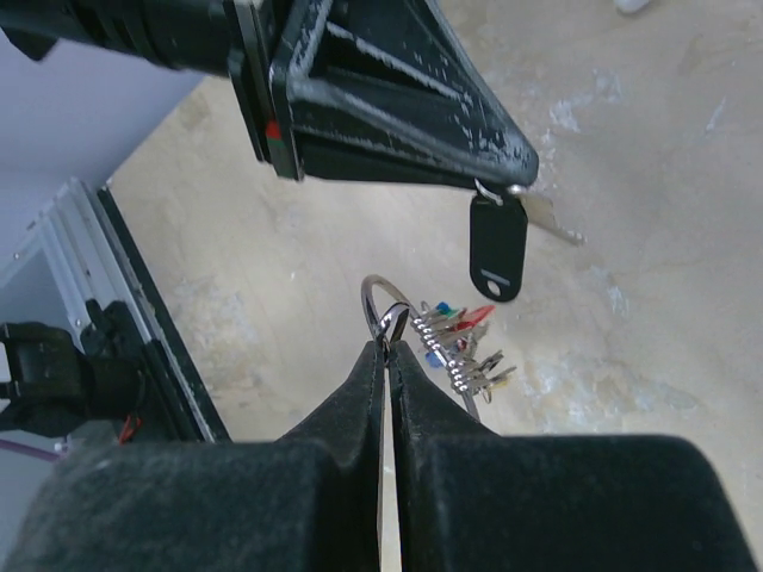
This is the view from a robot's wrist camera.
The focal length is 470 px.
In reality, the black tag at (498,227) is 1.9 centimetres wide.
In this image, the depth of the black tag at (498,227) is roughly 15.8 centimetres.
